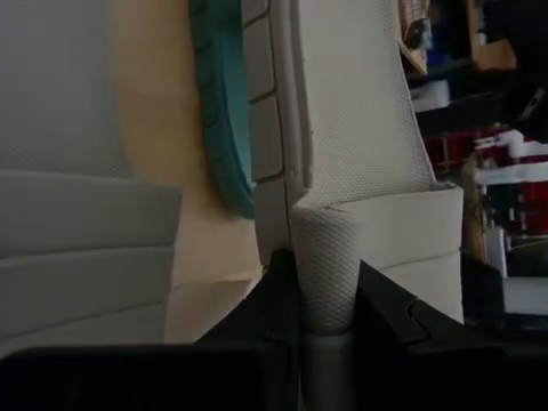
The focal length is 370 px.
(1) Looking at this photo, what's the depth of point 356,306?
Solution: About 3.2 inches.
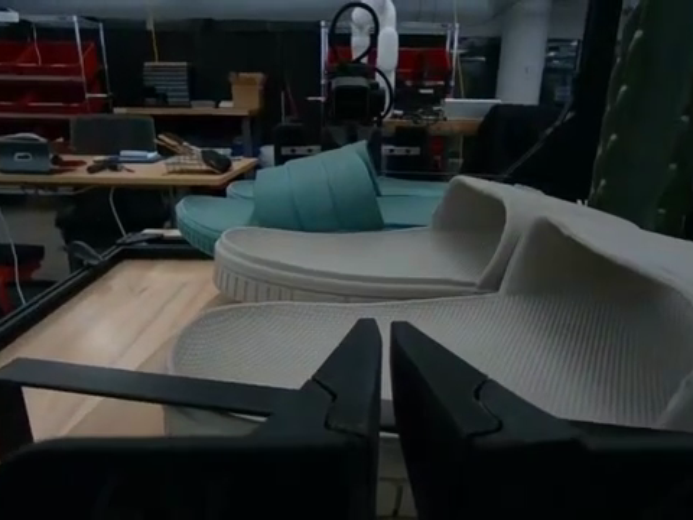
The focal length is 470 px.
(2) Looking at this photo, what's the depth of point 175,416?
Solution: About 4.9 inches.
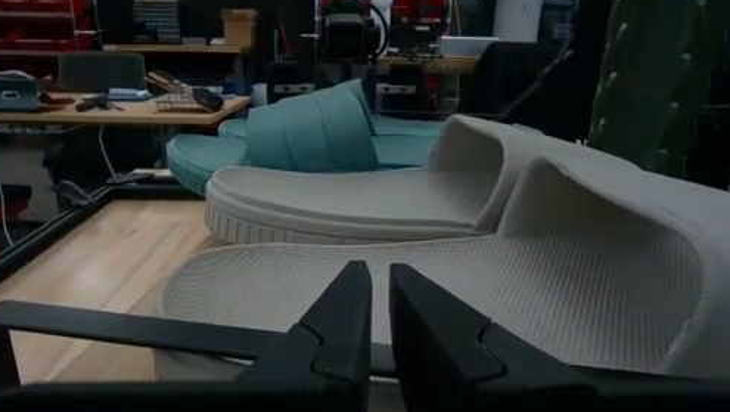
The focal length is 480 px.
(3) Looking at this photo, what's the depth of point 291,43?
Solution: About 200.8 inches.
